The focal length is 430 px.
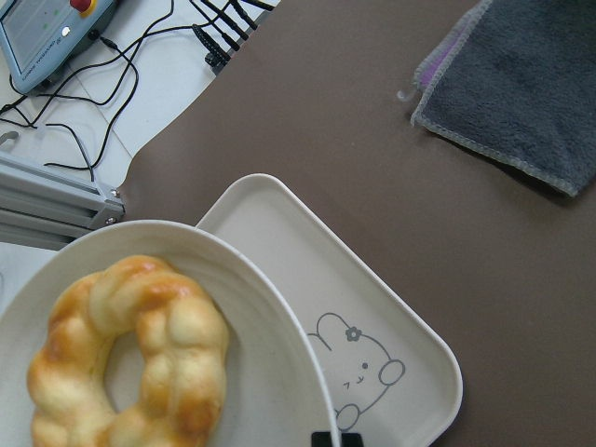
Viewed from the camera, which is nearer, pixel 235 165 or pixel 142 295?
pixel 142 295

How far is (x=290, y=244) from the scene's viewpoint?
0.318m

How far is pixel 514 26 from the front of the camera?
274mm

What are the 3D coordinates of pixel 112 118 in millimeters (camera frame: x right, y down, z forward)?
(-254, -141, 585)

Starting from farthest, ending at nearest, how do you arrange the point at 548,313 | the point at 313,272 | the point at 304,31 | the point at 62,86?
1. the point at 62,86
2. the point at 304,31
3. the point at 313,272
4. the point at 548,313

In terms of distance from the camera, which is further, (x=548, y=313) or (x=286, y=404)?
(x=548, y=313)

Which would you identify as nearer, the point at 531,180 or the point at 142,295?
the point at 142,295

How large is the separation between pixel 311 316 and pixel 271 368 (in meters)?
0.107

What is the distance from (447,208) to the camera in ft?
0.910

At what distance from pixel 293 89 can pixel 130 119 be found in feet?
1.030

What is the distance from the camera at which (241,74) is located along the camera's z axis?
0.374 m

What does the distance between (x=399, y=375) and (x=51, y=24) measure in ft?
2.269

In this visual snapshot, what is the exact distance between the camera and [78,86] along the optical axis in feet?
2.071

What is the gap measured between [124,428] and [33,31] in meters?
0.699

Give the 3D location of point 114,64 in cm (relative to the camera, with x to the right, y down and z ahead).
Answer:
(-26.2, -22.3, 60.9)

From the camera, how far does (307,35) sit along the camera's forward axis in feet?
1.159

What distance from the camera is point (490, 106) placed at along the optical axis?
270 millimetres

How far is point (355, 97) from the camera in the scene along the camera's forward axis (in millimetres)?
323

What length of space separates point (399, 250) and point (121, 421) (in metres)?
0.186

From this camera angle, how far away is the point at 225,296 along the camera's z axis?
0.663 feet

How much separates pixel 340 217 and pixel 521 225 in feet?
0.377

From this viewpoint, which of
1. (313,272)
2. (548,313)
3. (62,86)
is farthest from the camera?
(62,86)

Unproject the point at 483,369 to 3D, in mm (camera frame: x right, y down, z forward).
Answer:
(107, 85, 249)
